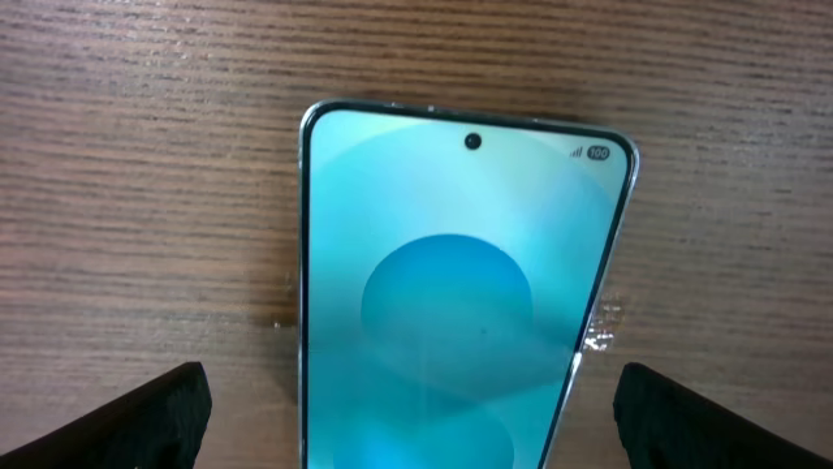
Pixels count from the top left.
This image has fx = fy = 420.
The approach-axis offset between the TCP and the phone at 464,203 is 1.5 centimetres.
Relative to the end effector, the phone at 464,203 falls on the right.
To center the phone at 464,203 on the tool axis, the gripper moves 1.1 centimetres to the right and 3.8 centimetres up.
